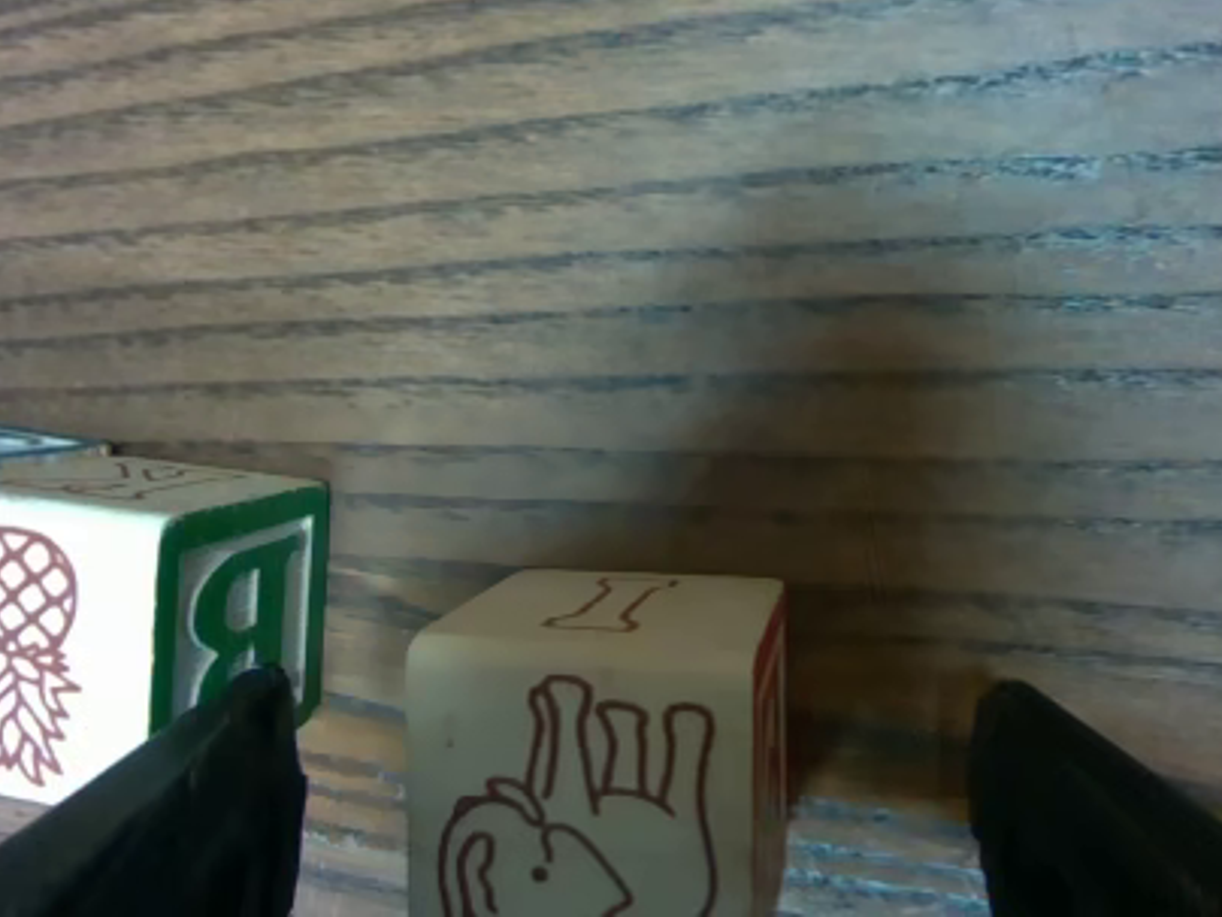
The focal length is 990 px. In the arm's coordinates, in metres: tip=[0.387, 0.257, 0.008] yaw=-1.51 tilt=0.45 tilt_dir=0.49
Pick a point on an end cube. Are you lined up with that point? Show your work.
End cube: pixel (597, 736)
Going straight down, the gripper lands at: (658, 728)
Offset right in the picture ≈ -0.002 m
Offset up in the picture ≈ 0.004 m
Picture right, in the arm's axes = (cos(yaw), sin(yaw)) = (cos(-1.51), sin(-1.51)) = (0.061, -0.998)
Picture up, in the arm's axes = (-sin(yaw), cos(yaw)) = (0.998, 0.061)
Move = offset right × picture right + offset up × picture up = -0.002 × (0.061, -0.998) + 0.004 × (0.998, 0.061) = (0.004, 0.002) m
Goal = tip + move = (0.387, 0.257) + (0.004, 0.002) = (0.391, 0.259) m
Length of the move = √(0.004² + 0.002²) = 0.004 m
Lined up (within 0.02 m)? 0.004 < 0.02, so yes
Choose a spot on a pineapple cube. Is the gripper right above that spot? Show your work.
Pineapple cube: pixel (19, 634)
Going straight down, the gripper lands at: (658, 728)
Offset right in the picture ≈ -0.060 m
Offset up in the picture ≈ 0.009 m
Picture right, in the arm's axes = (cos(yaw), sin(yaw)) = (cos(-1.51), sin(-1.51)) = (0.061, -0.998)
Picture up, in the arm's axes = (-sin(yaw), cos(yaw)) = (0.998, 0.061)
Move = offset right × picture right + offset up × picture up = -0.060 × (0.061, -0.998) + 0.009 × (0.998, 0.061) = (0.005, 0.060) m
Goal = tip + move = (0.387, 0.257) + (0.005, 0.060) = (0.392, 0.317) m
Length of the move = √(0.005² + 0.060²) = 0.060 m
Lined up (within 0.02 m)? 0.060 ≥ 0.02, so no
